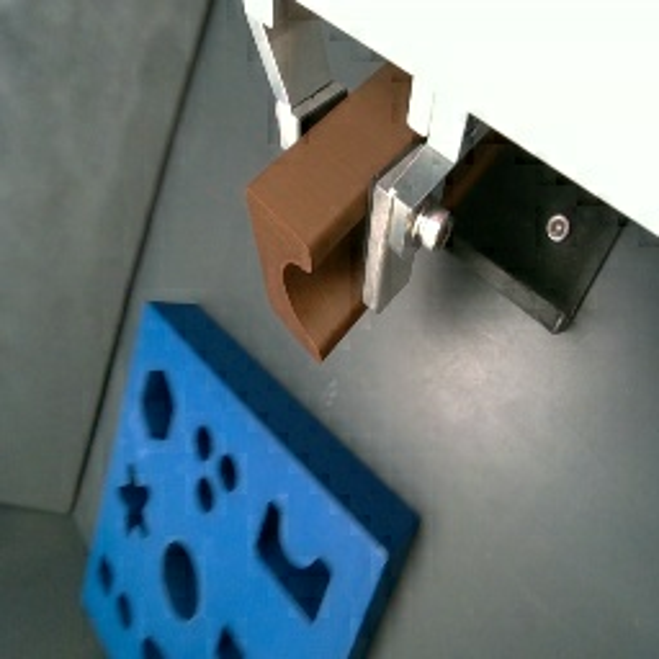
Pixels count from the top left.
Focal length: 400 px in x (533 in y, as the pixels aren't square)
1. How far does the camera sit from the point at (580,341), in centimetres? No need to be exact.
20 centimetres
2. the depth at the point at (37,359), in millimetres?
407 millimetres
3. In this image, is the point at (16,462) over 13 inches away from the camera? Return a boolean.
true
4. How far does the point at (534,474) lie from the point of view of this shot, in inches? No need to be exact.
8 inches
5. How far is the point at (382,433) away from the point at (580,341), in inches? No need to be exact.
5 inches
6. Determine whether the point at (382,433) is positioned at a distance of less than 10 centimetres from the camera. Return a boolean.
false
